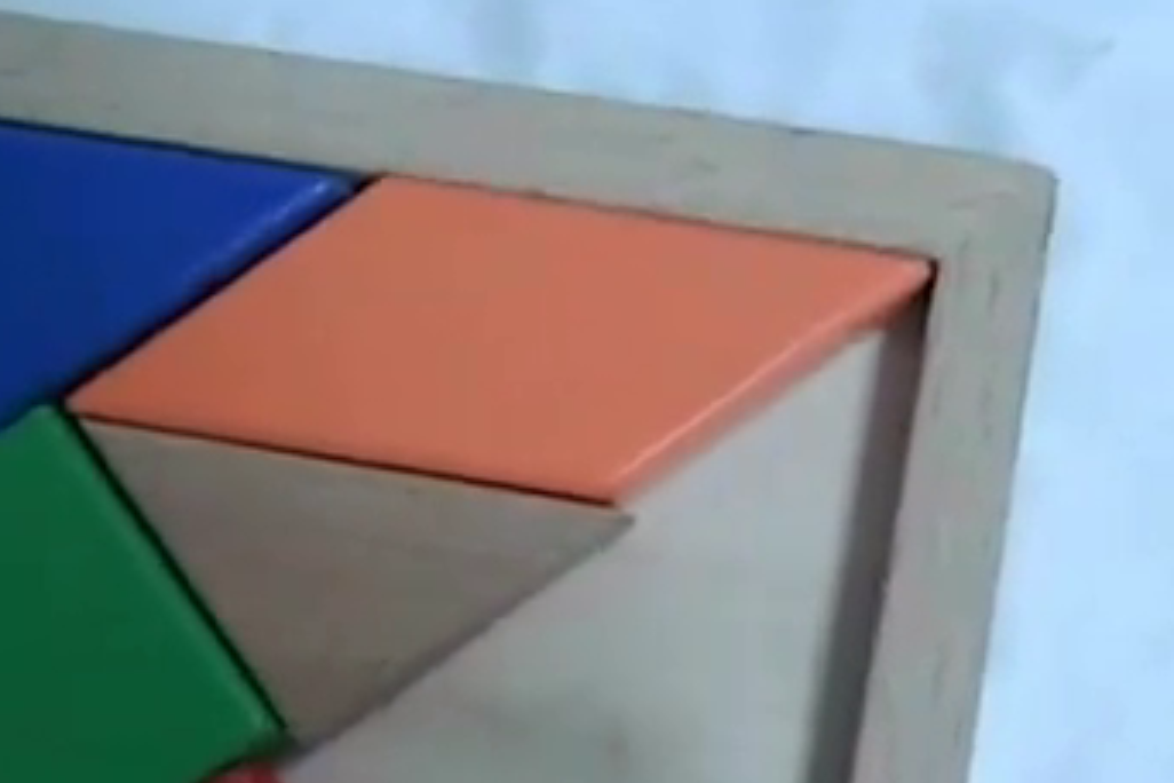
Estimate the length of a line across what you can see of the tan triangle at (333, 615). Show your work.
Physical span: about 2.5 cm
Endpoints: (313, 738), (358, 467)
Apparent span = sqrt((358 - 313)^2 + (738 - 467)^2) = 275 px
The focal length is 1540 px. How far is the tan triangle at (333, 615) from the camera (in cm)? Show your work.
Distance = focal length * physical span / apparent span = 1540 * 2.5 / 275 = 14.0 cm
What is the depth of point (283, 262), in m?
0.14
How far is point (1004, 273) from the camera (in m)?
0.15
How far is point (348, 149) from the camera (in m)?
0.15
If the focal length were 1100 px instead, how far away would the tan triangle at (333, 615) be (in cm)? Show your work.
Distance = focal length * physical span / apparent span = 1100 * 2.5 / 275 = 10.0 cm
